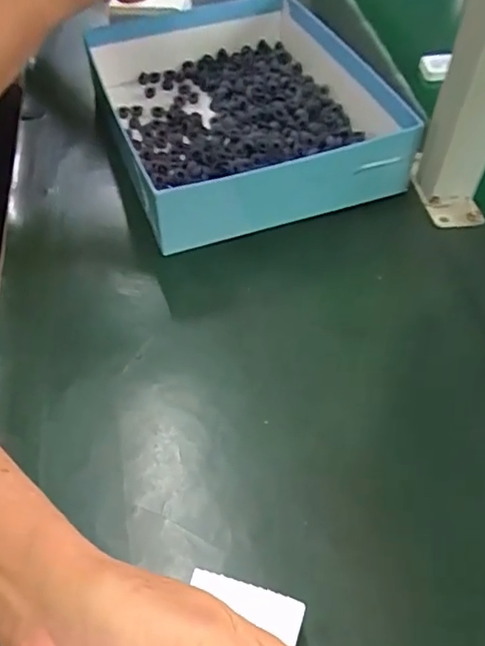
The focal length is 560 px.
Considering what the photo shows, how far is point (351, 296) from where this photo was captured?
449 mm

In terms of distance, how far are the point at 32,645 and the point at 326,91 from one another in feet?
1.82

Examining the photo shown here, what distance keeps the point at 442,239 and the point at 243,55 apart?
0.32 metres

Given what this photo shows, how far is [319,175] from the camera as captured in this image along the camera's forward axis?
0.47 m

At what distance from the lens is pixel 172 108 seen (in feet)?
2.02

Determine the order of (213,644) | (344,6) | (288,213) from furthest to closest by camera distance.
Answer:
(344,6)
(288,213)
(213,644)

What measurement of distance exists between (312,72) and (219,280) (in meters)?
0.31

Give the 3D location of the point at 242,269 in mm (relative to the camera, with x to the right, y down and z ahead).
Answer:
(-1, -40, 466)

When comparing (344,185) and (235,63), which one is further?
(235,63)

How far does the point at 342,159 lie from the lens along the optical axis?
1.519 feet

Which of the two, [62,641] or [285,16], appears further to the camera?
[285,16]

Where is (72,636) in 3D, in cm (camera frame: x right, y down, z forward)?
(-5.8, 10.7, 17.3)

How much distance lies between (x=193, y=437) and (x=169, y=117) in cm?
33.1

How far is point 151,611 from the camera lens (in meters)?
0.17

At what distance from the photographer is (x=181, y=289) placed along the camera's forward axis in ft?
1.47

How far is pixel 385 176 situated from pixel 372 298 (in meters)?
0.11

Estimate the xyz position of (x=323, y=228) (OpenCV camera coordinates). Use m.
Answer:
(0.066, -0.075, 0.495)

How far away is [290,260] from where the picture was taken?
0.46 m

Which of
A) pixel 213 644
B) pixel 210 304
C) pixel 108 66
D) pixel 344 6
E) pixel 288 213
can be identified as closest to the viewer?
pixel 213 644

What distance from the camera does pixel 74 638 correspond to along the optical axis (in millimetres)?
173

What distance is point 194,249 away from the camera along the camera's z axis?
47.3 cm

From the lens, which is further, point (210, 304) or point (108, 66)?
point (108, 66)

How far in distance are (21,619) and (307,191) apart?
1.237 ft
